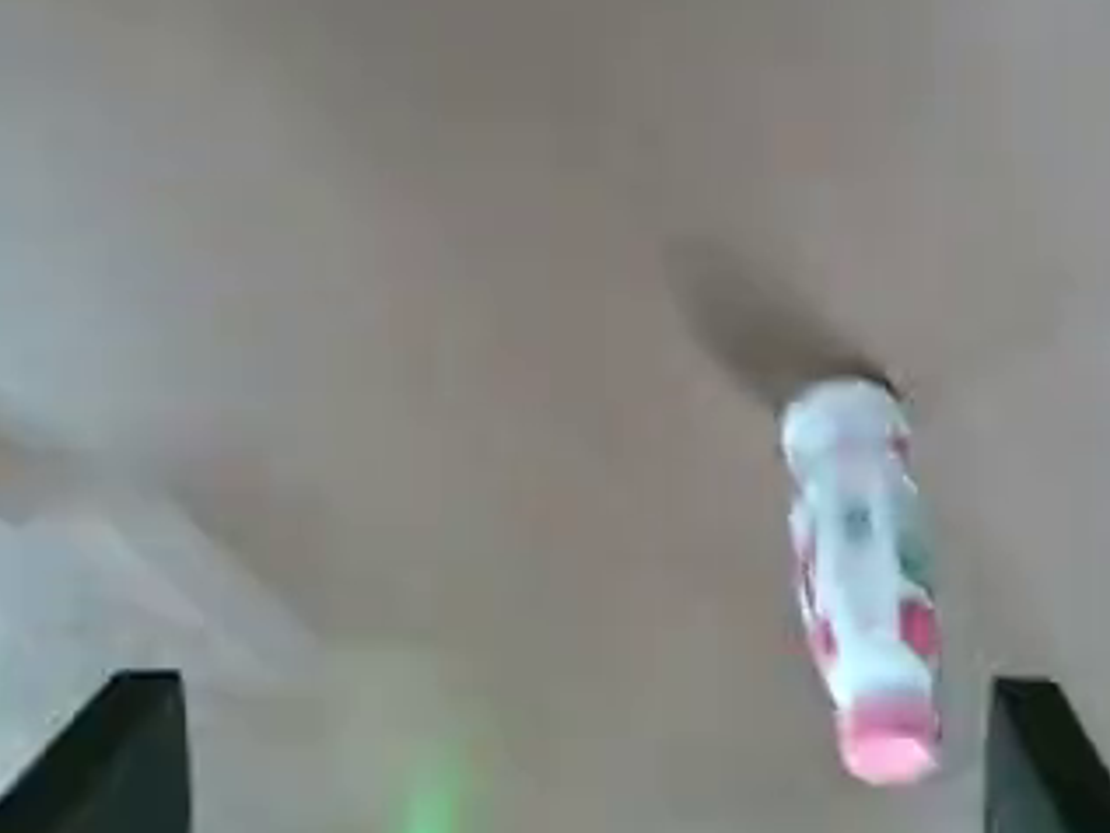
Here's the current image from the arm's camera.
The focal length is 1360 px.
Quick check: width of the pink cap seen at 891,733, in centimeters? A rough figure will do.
approx. 4cm
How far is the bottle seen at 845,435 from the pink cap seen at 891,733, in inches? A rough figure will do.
approx. 6in
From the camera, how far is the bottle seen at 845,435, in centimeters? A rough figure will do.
approx. 69cm
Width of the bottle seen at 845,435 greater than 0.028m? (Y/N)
Y
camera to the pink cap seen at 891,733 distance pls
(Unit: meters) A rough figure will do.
approx. 0.59m
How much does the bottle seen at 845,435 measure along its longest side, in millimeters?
approx. 203mm
